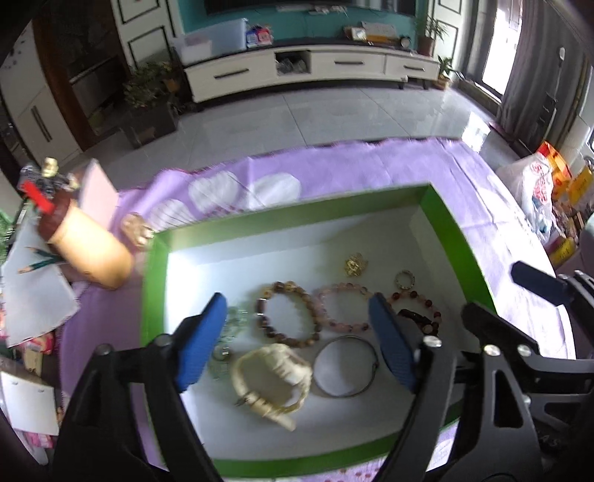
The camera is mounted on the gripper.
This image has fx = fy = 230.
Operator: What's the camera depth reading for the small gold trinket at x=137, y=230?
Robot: It's 25.4 cm away.
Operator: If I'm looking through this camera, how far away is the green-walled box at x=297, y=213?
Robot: It's about 19.9 cm away.
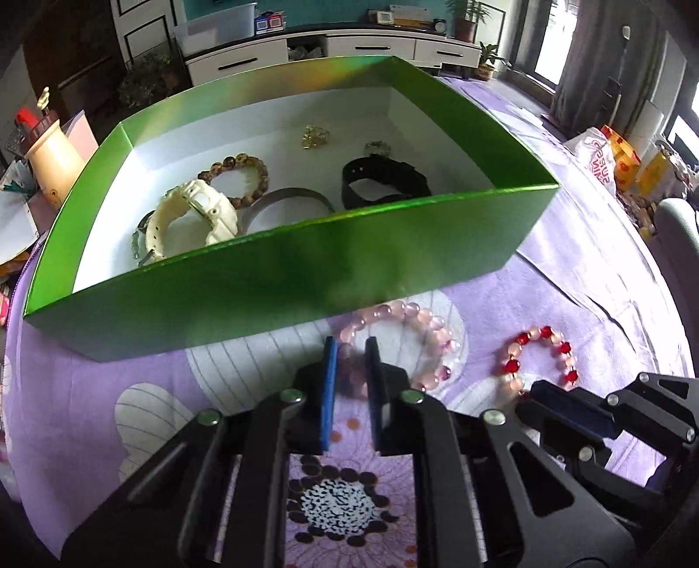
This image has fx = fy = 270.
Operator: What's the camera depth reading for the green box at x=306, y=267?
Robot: It's 9.1 cm away.
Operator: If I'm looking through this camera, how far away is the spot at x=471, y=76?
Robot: It's about 161.8 cm away.
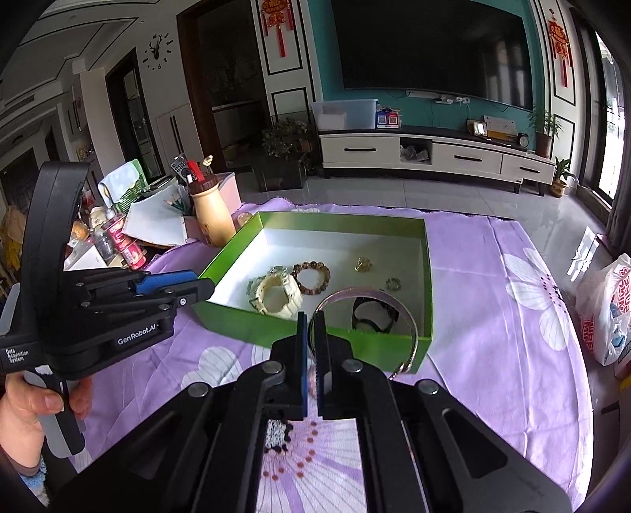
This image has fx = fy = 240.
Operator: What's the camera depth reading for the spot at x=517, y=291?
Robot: It's 27.0 cm away.
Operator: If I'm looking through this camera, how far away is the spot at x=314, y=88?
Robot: It's about 167.9 cm away.
